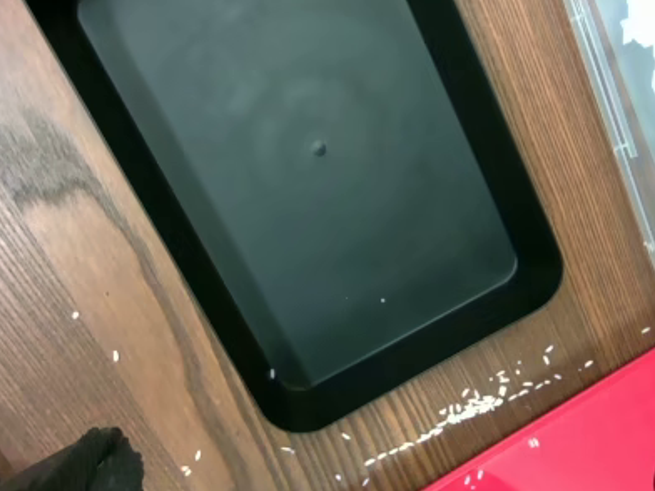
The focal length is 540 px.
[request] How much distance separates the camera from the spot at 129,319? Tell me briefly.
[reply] 31.9 cm from the camera.
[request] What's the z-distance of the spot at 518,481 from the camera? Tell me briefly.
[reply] Estimated at 34.8 cm.
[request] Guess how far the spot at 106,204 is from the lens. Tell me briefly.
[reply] Somewhere near 31.2 cm.
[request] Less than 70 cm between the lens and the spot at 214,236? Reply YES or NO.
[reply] YES
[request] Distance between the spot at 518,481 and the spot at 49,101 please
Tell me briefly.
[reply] ~36.3 cm
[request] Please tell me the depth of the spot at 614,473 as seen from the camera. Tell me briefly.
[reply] Somewhere near 35.3 cm.
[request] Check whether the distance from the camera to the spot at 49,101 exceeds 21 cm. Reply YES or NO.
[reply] YES
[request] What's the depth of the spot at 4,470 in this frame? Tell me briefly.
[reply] It's roughly 32.1 cm from the lens.
